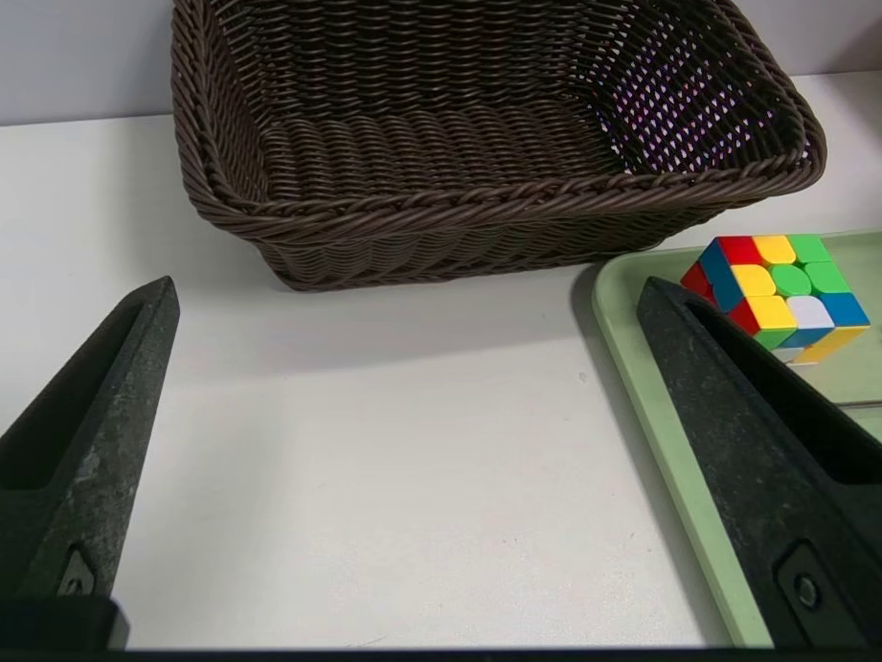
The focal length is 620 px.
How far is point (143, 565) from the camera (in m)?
0.267
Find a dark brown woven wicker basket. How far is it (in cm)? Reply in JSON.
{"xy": [449, 124], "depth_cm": 41.2}
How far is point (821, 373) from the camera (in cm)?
32.8
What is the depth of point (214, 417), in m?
0.306
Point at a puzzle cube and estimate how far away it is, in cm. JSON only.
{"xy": [768, 277], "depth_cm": 29.3}
